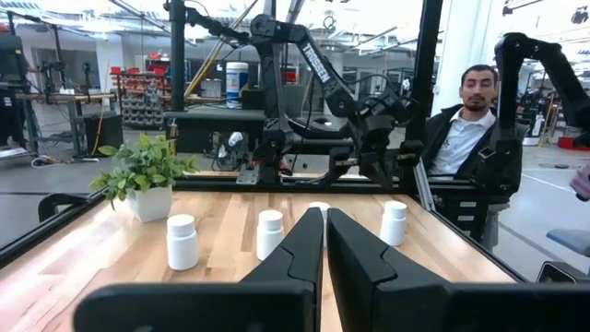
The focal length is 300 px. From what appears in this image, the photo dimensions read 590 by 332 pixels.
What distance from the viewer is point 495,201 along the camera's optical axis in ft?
2.77

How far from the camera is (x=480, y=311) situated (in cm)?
3.5

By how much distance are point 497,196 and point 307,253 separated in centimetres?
95.6

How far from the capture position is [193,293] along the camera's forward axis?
0.04m

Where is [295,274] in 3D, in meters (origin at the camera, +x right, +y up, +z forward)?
(0.000, -0.022, 0.061)

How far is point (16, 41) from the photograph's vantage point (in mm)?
3221

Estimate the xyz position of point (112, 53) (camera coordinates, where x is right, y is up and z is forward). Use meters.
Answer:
(-2.694, 1.666, 4.282)

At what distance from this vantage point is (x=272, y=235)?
46.9 cm

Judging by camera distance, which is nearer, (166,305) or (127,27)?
(166,305)

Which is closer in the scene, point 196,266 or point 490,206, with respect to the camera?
point 196,266

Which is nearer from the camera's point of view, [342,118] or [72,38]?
[342,118]

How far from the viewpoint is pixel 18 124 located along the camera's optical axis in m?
3.36

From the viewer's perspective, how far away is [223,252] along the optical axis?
506mm

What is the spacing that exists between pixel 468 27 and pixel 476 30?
8.3 cm

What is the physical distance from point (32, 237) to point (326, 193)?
603 mm

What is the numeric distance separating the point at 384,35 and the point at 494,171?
395.9 cm

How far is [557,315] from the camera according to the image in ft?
0.12
